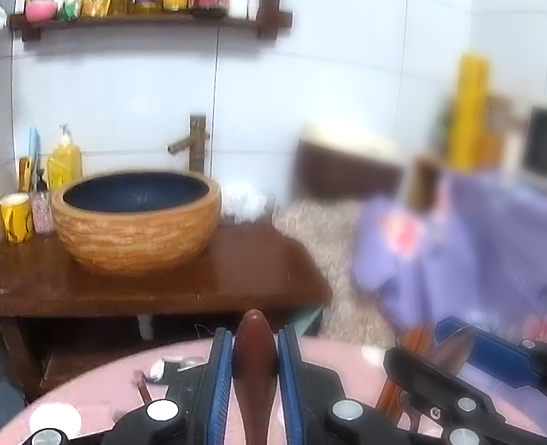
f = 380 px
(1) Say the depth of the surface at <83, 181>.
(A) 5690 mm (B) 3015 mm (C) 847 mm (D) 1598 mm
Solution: (C)
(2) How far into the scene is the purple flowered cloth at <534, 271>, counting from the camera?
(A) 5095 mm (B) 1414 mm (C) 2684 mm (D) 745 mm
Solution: (D)
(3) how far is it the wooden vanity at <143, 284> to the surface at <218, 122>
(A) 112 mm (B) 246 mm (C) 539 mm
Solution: (C)
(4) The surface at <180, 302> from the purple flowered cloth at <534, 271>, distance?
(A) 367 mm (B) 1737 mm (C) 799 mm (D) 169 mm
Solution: (C)
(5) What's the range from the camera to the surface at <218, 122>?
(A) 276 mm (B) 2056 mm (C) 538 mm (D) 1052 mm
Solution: (D)
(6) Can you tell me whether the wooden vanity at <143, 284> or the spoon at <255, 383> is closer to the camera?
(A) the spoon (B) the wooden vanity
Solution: (A)
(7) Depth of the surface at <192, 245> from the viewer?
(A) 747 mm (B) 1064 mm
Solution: (A)
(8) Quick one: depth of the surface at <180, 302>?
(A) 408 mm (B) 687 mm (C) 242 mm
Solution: (B)
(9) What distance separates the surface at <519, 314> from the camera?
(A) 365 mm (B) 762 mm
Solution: (B)
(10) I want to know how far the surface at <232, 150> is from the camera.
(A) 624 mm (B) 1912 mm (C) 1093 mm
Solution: (C)
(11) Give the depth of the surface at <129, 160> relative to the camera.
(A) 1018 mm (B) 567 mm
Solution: (A)
